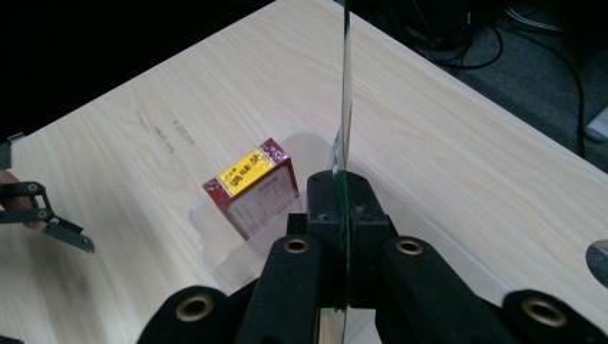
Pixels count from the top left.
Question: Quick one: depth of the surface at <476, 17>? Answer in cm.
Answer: ~130 cm

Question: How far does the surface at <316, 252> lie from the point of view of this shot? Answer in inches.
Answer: ~3 in

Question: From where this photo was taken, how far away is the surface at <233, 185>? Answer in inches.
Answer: ~8 in

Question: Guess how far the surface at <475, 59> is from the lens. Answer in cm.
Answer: ~132 cm

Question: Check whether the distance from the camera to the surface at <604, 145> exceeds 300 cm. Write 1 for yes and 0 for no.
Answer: 0

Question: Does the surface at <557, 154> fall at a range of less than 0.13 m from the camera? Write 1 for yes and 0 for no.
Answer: 0

